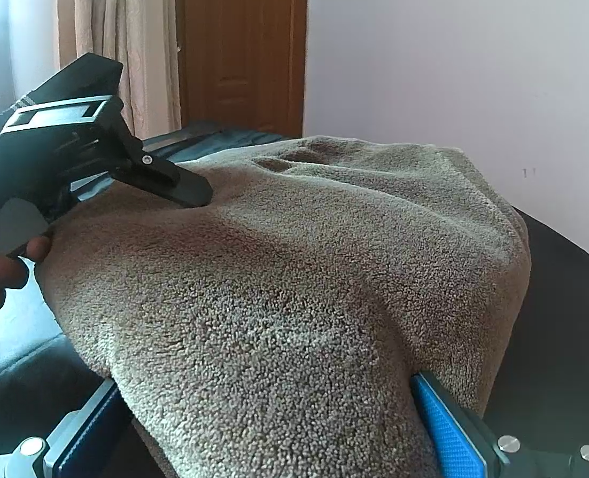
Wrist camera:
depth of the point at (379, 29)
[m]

Roughly 1.271 meters.

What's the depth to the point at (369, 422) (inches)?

Roughly 3.0 inches.

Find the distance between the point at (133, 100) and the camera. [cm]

Roughly 79.4 centimeters.

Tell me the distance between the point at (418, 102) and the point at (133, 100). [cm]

Roughly 114.7 centimeters.

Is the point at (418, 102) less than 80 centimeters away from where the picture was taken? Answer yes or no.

No.

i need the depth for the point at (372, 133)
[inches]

Roughly 60.5 inches.

